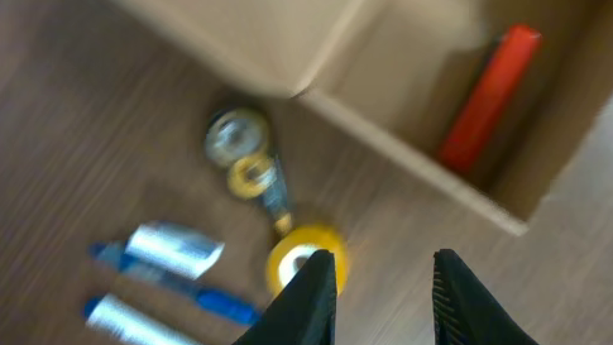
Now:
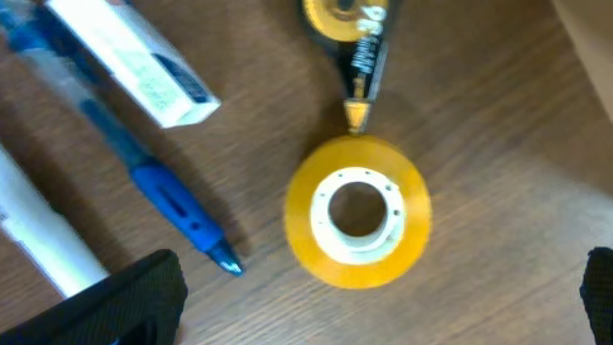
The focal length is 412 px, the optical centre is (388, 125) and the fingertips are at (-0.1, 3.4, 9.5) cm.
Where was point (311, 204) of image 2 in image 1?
[279, 277]
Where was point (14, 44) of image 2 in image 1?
[120, 268]
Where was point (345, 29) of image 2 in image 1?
[258, 188]
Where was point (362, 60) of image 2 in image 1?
[271, 199]
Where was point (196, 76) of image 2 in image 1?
[204, 241]
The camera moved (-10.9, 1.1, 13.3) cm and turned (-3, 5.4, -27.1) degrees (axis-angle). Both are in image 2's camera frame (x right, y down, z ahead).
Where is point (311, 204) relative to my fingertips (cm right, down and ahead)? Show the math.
In image 1: (279, 277)
Lens distortion: small
Corrected for the turn = (279, 277) rotated by (3, -5.4, 27.1) degrees = (185, 182)
Parallax in x = 185 - 311 = -126 px
Pixels from centre = 185 - 388 = -203 px
Depth = (focal length * move right - pixels from centre * move ahead) / parallax = (412 * (-10.9) - (-203) * 13.3) / (-126) = (-4490.8 - (-2699.9)) / (-126) = -1790.9 / (-126) = 14.2 cm
Right of the camera = (x - centre x) * depth / focal length = (311 - 388) * 14.2 / 412 = -2.7 cm
Down from the camera = (y - centre y) * depth / focal length = (204 - 125) * 14.2 / 412 = 2.7 cm
Offset = (right, down, depth) - fingertips = (-2.7, 2.7, 14.2) - (-0.1, 3.4, 9.5) = (-2.6, -0.7, 4.7) cm
Between the fingers? no
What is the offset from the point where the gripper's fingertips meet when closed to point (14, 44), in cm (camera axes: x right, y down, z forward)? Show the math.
In image 1: (120, 268)
Lens distortion: small
Corrected for the turn = (120, 268) rotated by (3, -5.4, 27.1) degrees = (30, 100)
Parallax in y = 100 - 44 = 56 px
Pixels from centre = 100 - 125 = -25 px
Depth = (focal length * move down - pixels from centre * move ahead) / parallax = (412 * 1.1 - (-25) * 13.3) / 56 = (453.2 - (-332.5)) / 56 = 785.7 / 56 = 14.0 cm
Right of the camera ~ -12.9 cm
Down from the camera ~ -2.8 cm
Offset = (right, down, depth) - fingertips = (-12.9, -2.8, 14.0) - (-0.1, 3.4, 9.5) = (-12.8, -6.2, 4.5) cm
Between the fingers? no
